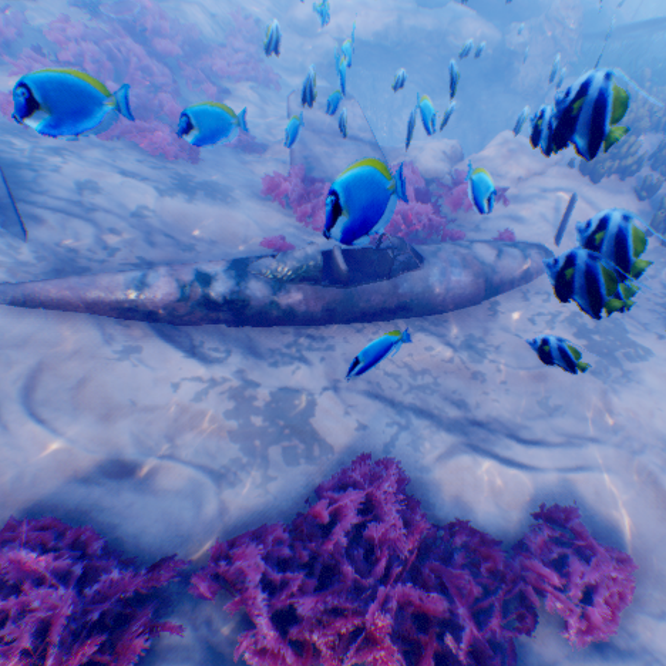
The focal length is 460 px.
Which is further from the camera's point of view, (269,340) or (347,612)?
(269,340)

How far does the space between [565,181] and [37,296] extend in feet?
32.2

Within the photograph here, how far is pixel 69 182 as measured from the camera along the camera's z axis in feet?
24.0

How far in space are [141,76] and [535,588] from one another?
13515mm

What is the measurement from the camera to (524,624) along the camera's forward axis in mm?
4352

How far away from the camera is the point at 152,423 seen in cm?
500

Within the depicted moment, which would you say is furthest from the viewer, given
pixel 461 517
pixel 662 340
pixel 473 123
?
pixel 473 123

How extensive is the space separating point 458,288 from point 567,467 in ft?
9.90

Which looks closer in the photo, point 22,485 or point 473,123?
point 22,485

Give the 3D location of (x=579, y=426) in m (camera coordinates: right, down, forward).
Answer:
(3.33, 1.24, 5.88)

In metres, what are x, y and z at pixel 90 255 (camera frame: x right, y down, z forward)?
(-3.12, -1.03, 6.22)

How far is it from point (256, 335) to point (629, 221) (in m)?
4.47

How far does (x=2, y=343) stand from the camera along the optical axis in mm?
4969

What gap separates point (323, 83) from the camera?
16530 mm

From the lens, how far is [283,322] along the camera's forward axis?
21.0 ft

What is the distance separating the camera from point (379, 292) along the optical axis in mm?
6616

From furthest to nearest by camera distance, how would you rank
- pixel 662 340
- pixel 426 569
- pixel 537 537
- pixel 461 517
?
pixel 662 340 → pixel 461 517 → pixel 537 537 → pixel 426 569

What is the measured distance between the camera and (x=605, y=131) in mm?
3314

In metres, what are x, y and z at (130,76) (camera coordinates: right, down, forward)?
(-5.02, -6.47, 11.69)

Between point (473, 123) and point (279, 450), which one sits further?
point (473, 123)

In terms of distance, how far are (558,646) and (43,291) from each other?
6454mm

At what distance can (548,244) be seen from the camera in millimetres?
8377

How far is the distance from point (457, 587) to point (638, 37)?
68.4 ft
